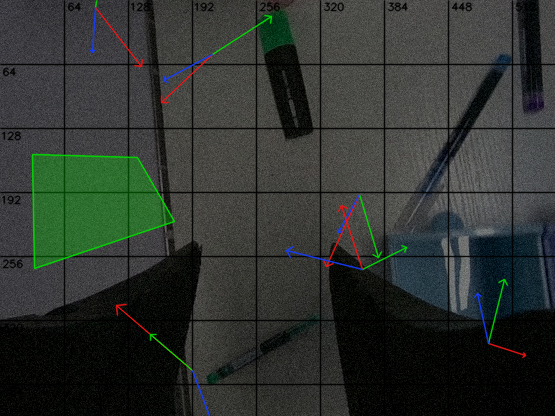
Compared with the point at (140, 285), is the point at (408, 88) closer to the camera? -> nope
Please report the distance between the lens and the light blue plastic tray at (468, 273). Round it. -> 24 cm
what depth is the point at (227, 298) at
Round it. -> 29 cm
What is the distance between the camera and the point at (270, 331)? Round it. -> 28 cm
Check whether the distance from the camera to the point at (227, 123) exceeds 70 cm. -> nope
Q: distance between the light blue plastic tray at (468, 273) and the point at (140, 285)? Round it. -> 23 cm
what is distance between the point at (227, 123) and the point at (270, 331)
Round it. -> 18 cm
